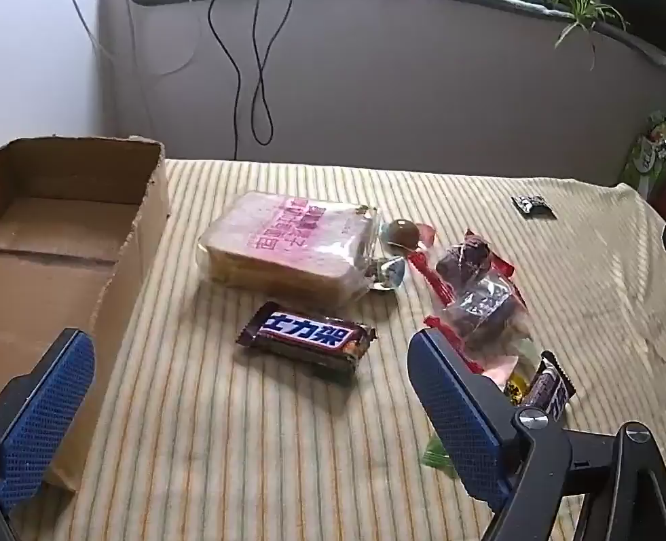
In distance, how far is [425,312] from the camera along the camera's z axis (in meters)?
0.301

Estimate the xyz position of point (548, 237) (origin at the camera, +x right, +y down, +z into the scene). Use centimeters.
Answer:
(22.4, -2.6, 39.0)

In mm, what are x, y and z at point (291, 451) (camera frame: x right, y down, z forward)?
(-18, 98, 210)

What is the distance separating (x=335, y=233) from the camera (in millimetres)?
286

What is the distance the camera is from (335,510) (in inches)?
7.47

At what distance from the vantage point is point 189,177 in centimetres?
37.4

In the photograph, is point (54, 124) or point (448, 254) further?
point (54, 124)

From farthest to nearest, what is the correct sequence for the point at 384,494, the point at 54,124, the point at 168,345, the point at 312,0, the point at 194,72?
the point at 194,72, the point at 312,0, the point at 54,124, the point at 168,345, the point at 384,494

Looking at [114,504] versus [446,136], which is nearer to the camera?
[114,504]

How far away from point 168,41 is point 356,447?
2.144 ft

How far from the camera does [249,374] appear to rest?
0.242 meters

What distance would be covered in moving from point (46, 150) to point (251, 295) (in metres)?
0.222

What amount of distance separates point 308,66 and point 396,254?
0.444 metres

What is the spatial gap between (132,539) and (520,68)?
85.7cm

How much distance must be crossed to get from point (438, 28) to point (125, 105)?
0.573m

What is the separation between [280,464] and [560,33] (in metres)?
0.843

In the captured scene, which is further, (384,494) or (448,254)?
(448,254)

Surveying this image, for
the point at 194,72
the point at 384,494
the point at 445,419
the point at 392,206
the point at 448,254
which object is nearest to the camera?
the point at 445,419

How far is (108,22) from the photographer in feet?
1.714

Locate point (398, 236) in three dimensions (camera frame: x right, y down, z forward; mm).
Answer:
(54, -27, 344)

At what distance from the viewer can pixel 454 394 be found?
0.089 m

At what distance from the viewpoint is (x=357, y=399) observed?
241mm

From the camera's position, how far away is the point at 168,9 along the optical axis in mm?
533
